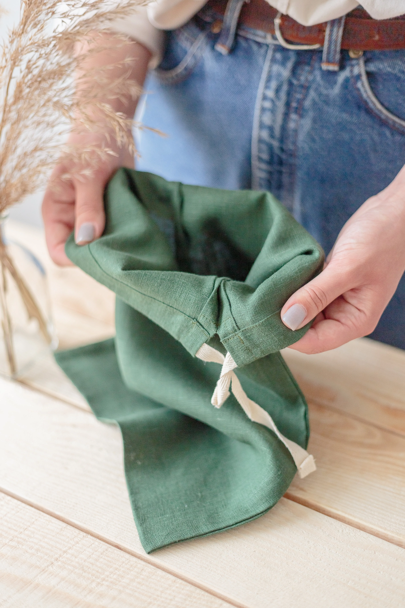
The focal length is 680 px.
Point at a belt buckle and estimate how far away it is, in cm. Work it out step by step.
Pixel: (287, 44)
Edge pixels: (274, 25), (312, 50)
Span in the image = √((312 - 274)² + (50 - 25)²) = 45 px
True span ≈ 4.3 cm
Distance = focal length × true span / span in the image = 680 × 4.3 / 45 = 65.0 cm
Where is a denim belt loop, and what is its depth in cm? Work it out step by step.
Pixel: (333, 44)
Edge pixels: (329, 69), (339, 17)
Span in the image = √((339 - 329)² + (69 - 17)²) = 53 px
True span ≈ 5.0 cm
Distance = focal length × true span / span in the image = 680 × 5.0 / 53 = 64.2 cm
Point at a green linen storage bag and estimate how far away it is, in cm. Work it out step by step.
Pixel: (183, 345)
Edge pixels: (186, 186), (207, 533)
Span in the image = √((207 - 186)² + (533 - 186)²) = 348 px
True span ≈ 30.0 cm
Distance = focal length × true span / span in the image = 680 × 30.0 / 348 = 58.6 cm
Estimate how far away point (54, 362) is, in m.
0.717
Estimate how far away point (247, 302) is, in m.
0.531
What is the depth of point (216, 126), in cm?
75.2
